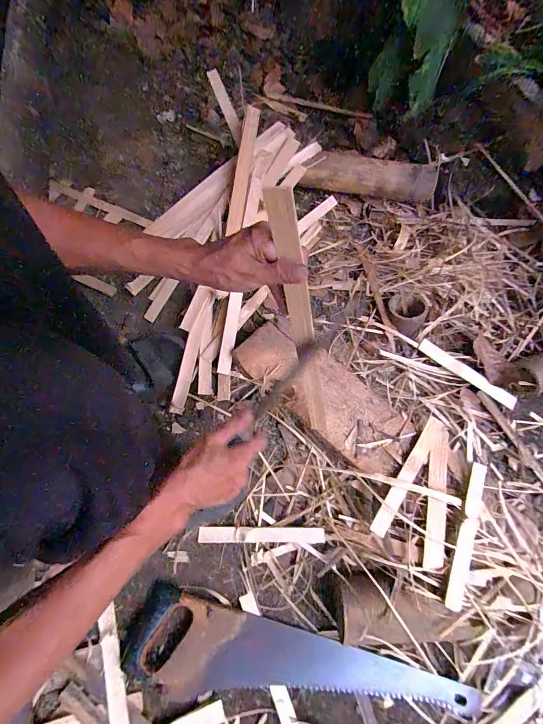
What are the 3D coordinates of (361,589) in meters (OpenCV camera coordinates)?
(0.132, 0.333, 0.491)

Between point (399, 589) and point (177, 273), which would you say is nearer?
point (177, 273)

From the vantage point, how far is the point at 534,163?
27.24 inches

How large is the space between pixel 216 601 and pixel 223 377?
35.4cm

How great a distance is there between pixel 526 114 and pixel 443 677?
3.280 ft

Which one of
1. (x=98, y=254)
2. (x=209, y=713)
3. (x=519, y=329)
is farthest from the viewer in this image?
(x=519, y=329)

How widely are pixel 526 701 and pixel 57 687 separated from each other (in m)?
0.666

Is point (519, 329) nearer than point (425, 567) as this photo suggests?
No

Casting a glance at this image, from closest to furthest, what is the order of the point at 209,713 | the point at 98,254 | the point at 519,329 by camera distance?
the point at 98,254 < the point at 209,713 < the point at 519,329

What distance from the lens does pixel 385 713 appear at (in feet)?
1.583

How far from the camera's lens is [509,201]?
2.425 ft

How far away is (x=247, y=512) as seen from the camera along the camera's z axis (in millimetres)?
568

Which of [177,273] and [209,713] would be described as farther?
[209,713]

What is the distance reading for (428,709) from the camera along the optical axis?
482 millimetres

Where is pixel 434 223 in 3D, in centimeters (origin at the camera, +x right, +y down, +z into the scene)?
(35.3, -29.9, 72.6)

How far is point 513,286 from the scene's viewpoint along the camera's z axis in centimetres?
67.9

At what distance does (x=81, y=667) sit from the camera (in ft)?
1.593

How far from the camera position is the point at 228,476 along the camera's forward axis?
38.8cm

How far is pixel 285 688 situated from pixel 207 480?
36.7cm

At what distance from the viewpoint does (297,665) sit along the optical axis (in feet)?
1.615

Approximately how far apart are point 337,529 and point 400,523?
0.320ft

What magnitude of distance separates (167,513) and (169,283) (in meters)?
0.445

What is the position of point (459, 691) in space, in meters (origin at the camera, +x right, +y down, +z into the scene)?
(0.273, 0.478, 0.486)
